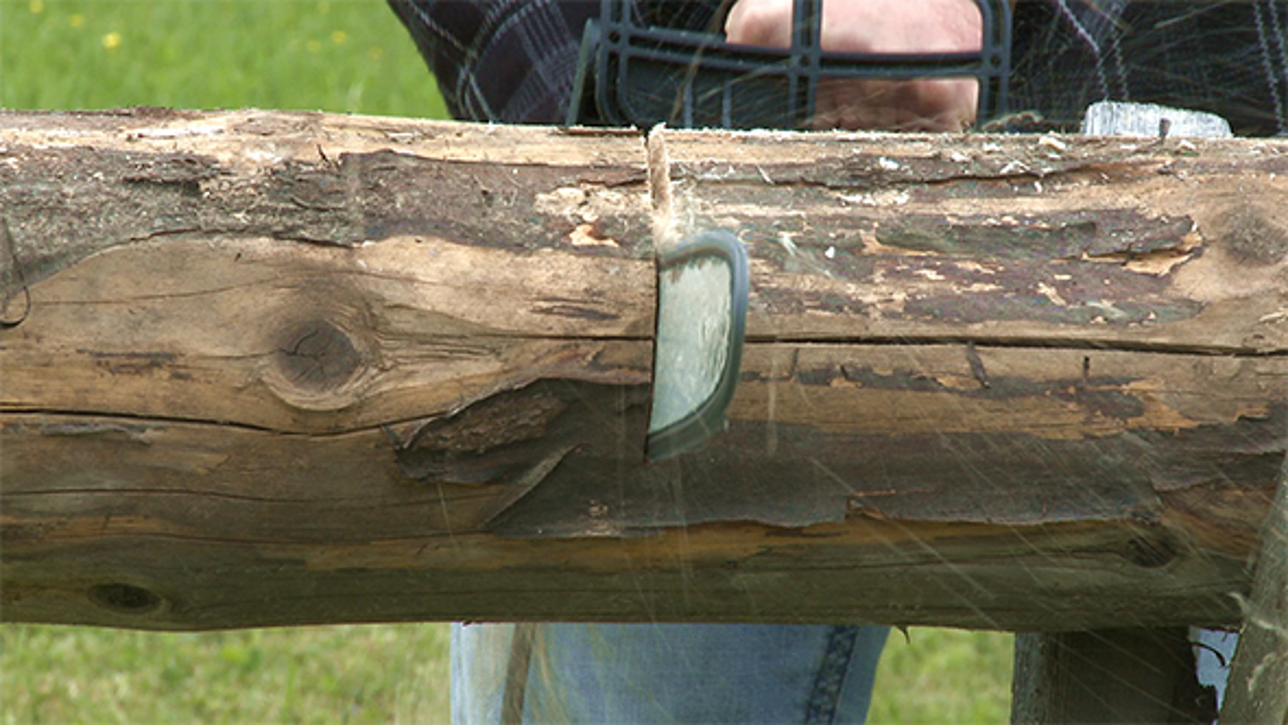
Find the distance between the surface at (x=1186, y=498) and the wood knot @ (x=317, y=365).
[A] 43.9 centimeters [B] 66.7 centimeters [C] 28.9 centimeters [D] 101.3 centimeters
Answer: A
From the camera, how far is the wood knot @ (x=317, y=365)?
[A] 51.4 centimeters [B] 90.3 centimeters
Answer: B
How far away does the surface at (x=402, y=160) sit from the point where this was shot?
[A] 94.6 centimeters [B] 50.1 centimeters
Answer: A
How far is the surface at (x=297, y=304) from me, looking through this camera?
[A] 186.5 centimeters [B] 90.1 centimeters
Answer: B
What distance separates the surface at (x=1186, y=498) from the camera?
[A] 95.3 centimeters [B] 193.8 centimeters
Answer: A
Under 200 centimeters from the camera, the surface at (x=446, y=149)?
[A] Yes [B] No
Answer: A
